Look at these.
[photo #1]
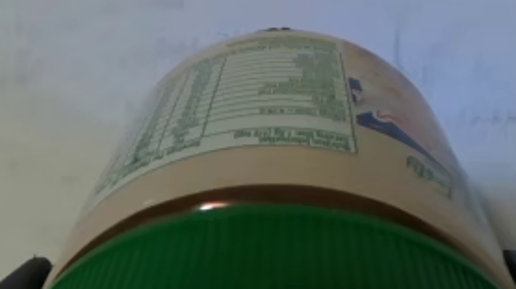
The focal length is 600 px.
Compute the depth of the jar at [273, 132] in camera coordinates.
Approximately 8.1 cm.
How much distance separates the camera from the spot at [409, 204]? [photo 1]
Approximately 7.4 cm.
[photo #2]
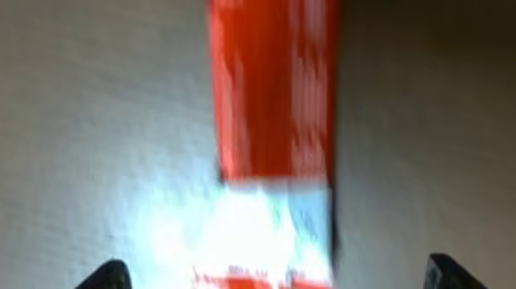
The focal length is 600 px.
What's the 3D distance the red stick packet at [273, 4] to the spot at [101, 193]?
Approximately 6.8 cm.
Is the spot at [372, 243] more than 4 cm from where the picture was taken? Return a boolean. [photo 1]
True
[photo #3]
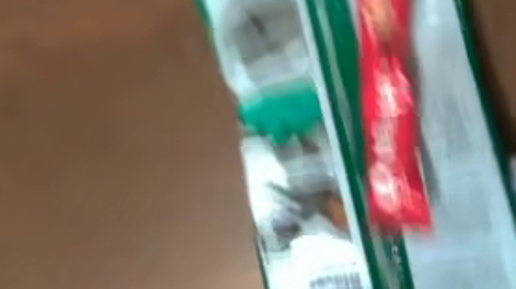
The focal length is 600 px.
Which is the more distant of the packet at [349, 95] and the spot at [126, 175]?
The spot at [126, 175].
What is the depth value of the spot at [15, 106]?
Approximately 39.0 cm.
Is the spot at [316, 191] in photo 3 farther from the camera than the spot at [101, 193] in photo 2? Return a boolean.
True
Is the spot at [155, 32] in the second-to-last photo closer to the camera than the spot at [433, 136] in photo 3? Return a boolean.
True
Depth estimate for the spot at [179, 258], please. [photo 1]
Approximately 6.5 cm.
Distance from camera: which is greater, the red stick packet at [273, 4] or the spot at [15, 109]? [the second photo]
The spot at [15, 109].
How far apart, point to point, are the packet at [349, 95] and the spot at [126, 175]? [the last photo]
Approximately 15.5 cm.
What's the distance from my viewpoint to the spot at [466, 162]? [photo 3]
Approximately 27.2 cm.
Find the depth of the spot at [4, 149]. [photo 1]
Approximately 23.6 cm.
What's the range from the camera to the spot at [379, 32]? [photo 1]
Approximately 16.7 cm.
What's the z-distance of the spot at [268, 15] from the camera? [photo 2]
Approximately 12.8 cm.
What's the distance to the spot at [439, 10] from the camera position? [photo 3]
Approximately 27.6 cm.
